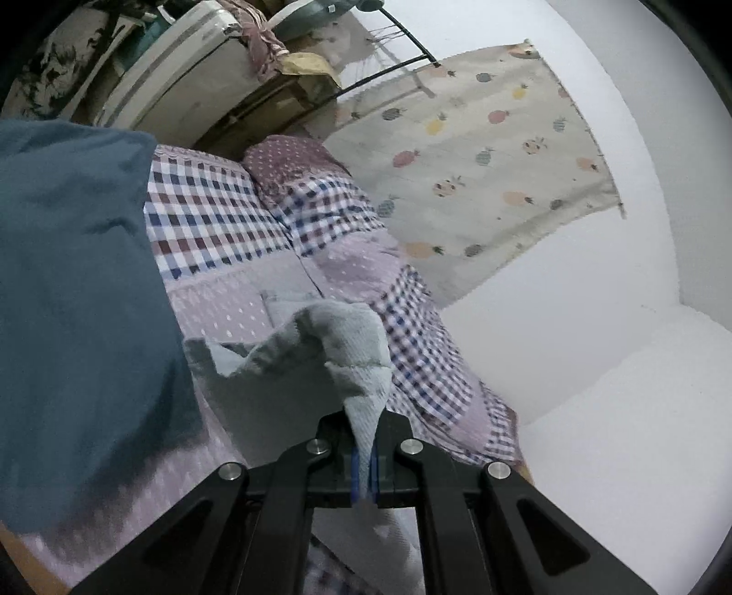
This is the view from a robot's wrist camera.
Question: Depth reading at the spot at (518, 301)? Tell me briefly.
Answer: The spot at (518, 301) sits about 139.6 centimeters away.

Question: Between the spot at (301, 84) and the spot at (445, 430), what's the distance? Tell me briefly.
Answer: Roughly 160.2 centimeters in a straight line.

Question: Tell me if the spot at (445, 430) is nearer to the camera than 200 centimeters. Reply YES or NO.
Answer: YES

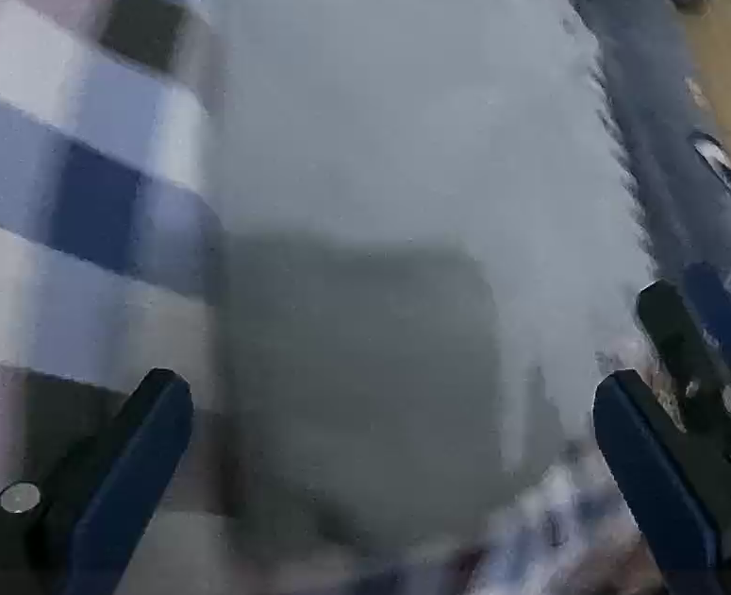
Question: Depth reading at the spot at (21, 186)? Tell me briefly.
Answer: The spot at (21, 186) sits about 10.1 centimeters away.

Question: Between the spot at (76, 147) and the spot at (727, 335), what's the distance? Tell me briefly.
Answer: Roughly 20.9 centimeters in a straight line.

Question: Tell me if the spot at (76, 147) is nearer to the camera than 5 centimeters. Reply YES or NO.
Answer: NO

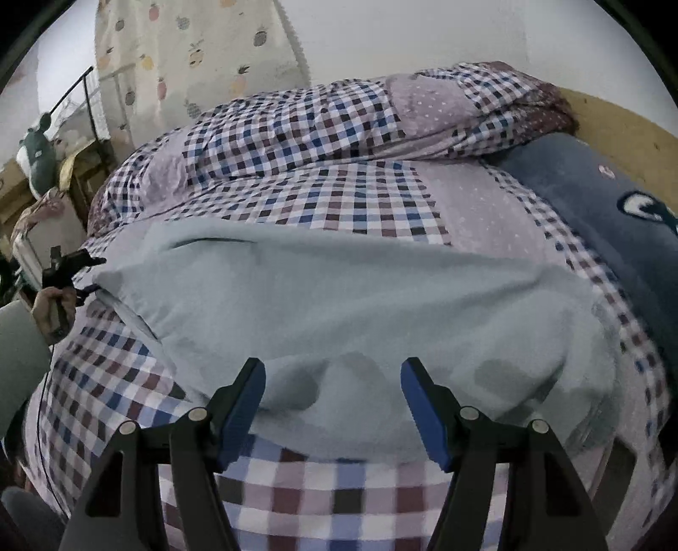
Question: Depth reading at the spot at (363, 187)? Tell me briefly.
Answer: The spot at (363, 187) sits about 57.6 centimeters away.

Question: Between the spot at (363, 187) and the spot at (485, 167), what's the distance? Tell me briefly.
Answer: Roughly 46.6 centimeters in a straight line.

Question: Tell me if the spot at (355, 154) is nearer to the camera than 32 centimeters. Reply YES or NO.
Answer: NO

